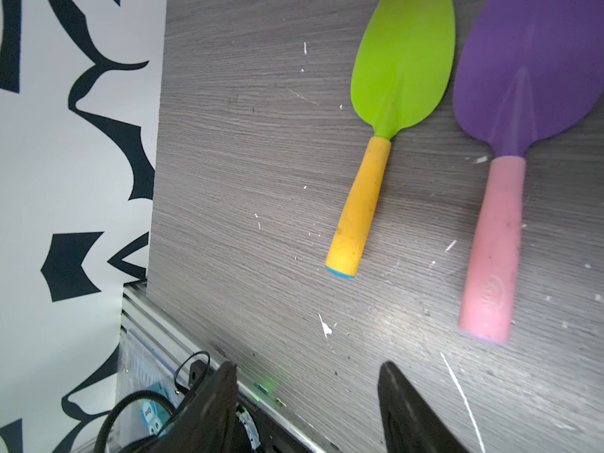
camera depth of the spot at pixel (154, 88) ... 435 mm
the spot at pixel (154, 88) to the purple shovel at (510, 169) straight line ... 504 mm
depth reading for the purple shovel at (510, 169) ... 142 mm
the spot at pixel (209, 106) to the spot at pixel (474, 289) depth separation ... 177 mm
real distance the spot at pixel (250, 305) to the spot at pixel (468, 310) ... 221 mm
